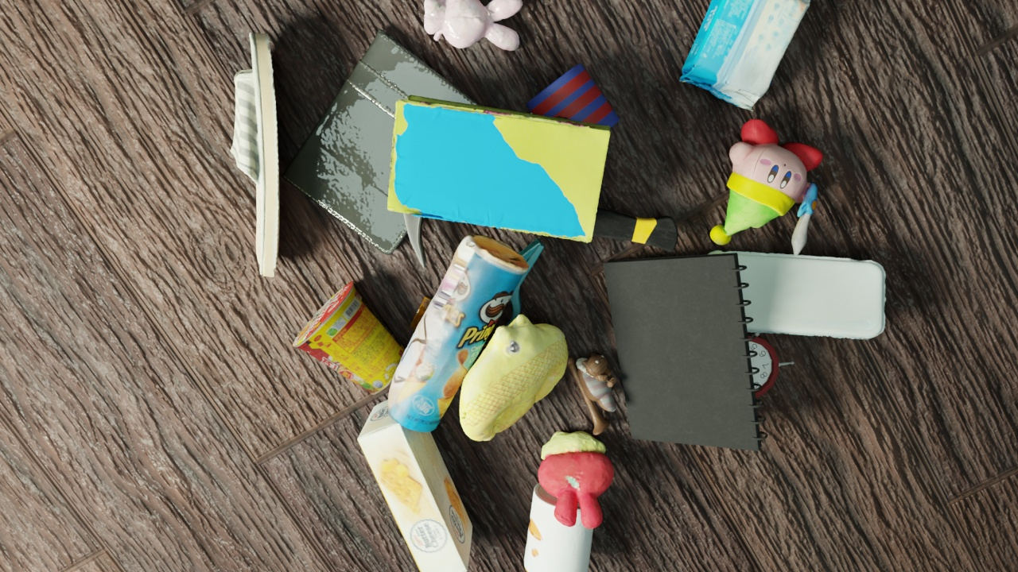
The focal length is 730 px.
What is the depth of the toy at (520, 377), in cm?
84.7
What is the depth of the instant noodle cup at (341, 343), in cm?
87.4
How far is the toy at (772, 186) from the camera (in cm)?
83.7
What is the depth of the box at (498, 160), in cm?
76.3
